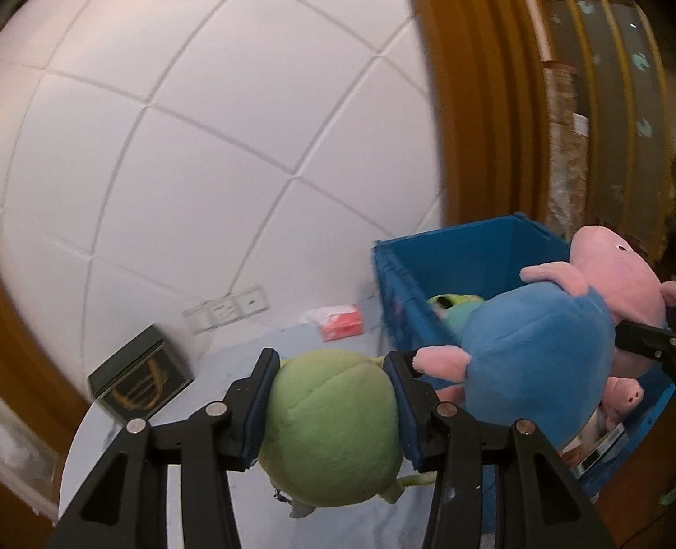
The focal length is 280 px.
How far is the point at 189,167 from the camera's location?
558mm

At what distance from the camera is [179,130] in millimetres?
510

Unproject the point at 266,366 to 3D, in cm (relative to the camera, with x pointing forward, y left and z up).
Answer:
(10.0, 2.7, -3.5)

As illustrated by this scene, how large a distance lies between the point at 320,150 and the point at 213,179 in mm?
276

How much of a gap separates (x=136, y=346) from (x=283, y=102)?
73.1cm

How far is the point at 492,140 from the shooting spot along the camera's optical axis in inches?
26.64

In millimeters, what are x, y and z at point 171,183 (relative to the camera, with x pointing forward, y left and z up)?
(557, 397, 223)

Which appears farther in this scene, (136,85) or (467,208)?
(467,208)

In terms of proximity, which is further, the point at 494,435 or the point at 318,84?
the point at 318,84

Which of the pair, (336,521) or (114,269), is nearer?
(336,521)

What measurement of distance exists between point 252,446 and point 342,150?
2.347 ft

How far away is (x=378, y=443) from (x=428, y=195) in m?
0.843

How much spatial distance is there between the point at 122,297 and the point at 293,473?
31.27 inches

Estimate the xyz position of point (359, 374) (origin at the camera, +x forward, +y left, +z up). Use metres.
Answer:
(0.095, -0.008, -0.036)

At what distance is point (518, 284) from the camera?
62.2 cm

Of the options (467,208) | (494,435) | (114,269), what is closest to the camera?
(494,435)

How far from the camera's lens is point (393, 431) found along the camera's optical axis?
3.41 inches

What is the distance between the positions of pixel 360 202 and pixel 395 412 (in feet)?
2.336

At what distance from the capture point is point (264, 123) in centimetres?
58.1

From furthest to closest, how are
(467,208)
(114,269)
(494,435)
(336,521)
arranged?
(467,208), (114,269), (336,521), (494,435)

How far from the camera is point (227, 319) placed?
761mm

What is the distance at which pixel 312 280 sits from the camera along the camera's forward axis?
80.9cm

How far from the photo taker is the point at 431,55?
0.563 m
